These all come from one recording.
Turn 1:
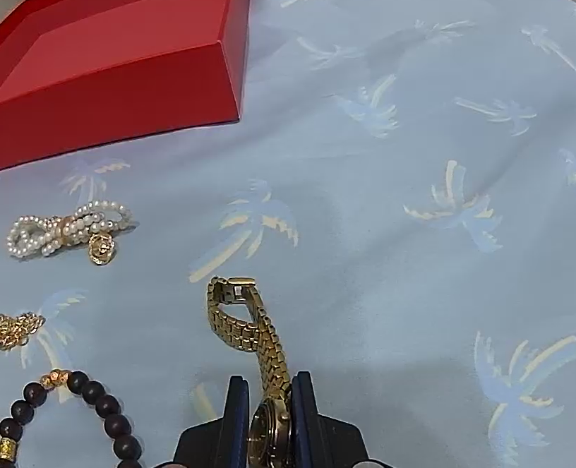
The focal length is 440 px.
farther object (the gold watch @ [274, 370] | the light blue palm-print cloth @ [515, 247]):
The light blue palm-print cloth
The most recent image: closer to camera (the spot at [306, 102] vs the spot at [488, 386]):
The spot at [488, 386]
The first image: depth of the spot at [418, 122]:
222 millimetres
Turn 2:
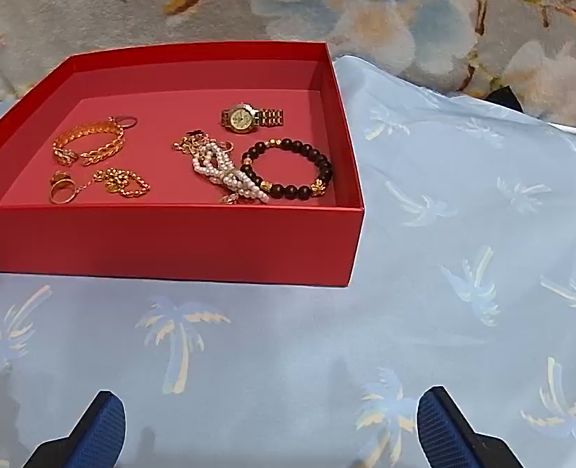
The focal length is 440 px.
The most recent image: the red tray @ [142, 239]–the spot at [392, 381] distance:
129 millimetres
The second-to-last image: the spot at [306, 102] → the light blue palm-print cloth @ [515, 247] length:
138 millimetres
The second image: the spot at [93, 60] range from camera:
365 millimetres
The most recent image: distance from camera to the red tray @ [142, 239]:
197 millimetres
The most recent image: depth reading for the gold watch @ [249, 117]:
327 millimetres
